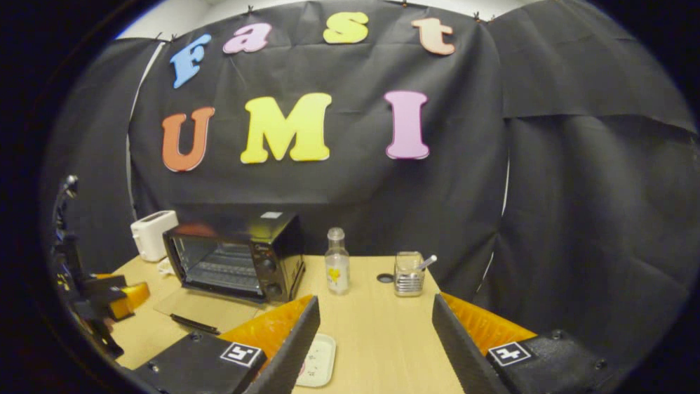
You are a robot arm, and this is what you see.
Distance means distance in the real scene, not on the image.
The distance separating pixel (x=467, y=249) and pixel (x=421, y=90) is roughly 76.7 centimeters.
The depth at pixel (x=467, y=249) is 83.5 centimeters.
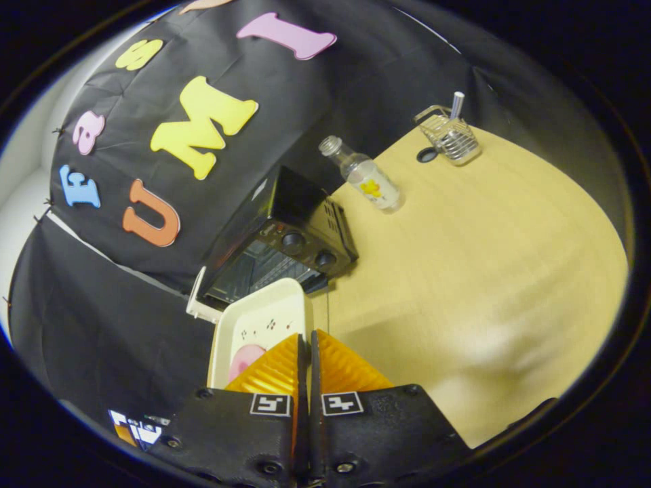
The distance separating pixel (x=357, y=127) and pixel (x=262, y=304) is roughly 62.5 centimeters.
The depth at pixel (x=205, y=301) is 45.6 centimeters.
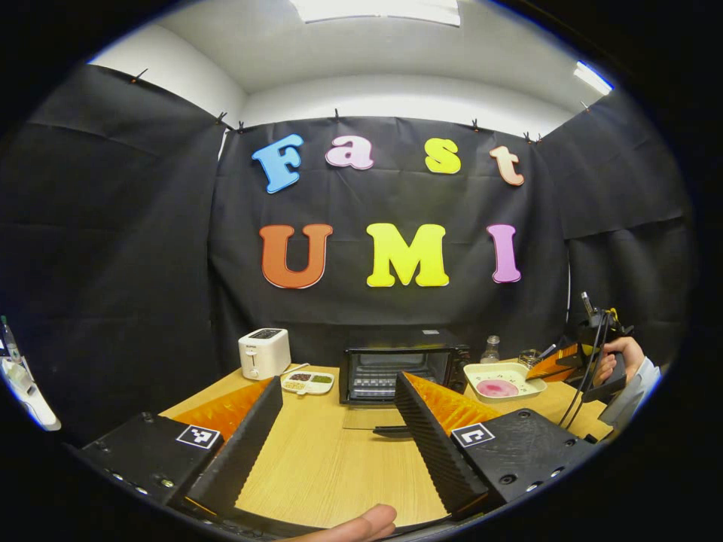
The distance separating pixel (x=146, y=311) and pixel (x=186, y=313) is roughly 18.0 centimeters.
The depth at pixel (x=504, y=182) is 97.7 centimeters.
